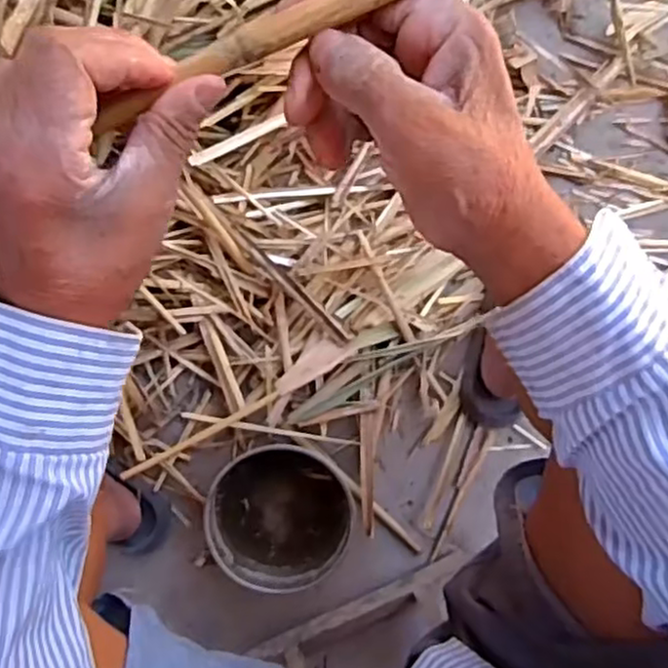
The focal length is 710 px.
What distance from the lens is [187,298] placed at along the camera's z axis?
806mm

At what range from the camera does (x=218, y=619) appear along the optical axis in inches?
33.25

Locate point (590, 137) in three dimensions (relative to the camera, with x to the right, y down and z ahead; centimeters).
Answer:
(30.4, -23.2, 86.6)

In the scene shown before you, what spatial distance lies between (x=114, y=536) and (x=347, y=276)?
39.1 cm

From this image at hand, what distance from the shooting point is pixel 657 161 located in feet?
2.879

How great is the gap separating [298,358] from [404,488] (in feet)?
0.687

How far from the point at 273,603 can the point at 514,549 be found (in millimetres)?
442

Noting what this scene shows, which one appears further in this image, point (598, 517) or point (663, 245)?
point (663, 245)

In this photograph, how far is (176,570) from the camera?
838 millimetres

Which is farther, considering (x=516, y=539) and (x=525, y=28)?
(x=525, y=28)

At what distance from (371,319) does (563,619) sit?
0.437 m

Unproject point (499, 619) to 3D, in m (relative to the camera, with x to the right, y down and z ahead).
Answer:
(0.113, 0.197, 0.484)

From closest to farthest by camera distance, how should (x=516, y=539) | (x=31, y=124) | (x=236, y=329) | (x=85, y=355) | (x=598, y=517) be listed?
(x=31, y=124)
(x=85, y=355)
(x=598, y=517)
(x=516, y=539)
(x=236, y=329)

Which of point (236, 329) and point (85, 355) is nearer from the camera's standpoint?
point (85, 355)

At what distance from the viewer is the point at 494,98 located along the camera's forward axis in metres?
0.286

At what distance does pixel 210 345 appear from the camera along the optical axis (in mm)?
799

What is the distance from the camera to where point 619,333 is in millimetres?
297

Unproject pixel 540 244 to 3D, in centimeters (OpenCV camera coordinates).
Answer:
(8.4, -3.6, 29.5)

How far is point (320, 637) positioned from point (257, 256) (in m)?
0.446

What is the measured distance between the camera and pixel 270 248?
2.621 feet

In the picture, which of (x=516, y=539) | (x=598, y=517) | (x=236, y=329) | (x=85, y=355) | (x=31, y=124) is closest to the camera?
(x=31, y=124)

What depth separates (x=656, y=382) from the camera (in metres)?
0.298

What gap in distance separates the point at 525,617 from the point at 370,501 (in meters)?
0.366
